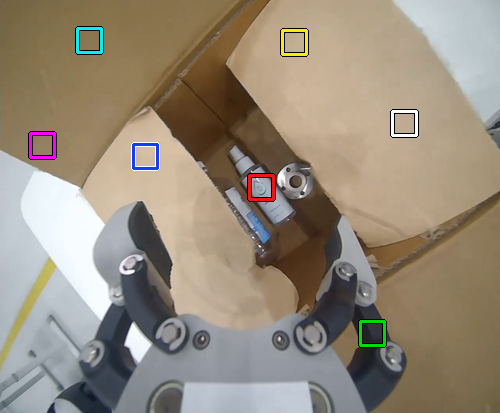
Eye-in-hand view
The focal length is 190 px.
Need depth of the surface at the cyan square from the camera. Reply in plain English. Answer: I'd say 12.2 cm.
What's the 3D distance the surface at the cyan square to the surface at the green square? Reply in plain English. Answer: ~24.2 cm
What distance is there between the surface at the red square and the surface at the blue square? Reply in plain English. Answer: They're about 14.3 cm apart.
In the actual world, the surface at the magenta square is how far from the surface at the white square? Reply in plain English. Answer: 29.4 cm
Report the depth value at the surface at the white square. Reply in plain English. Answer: Close to 12.7 cm.
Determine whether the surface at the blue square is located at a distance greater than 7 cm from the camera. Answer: Yes.
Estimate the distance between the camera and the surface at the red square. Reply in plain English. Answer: Its depth is about 25.1 cm.
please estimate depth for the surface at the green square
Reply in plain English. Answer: Somewhere near 6.9 cm.
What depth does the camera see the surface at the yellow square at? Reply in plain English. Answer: That's 14.5 cm.
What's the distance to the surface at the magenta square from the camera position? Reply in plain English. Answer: Approximately 15.1 cm.
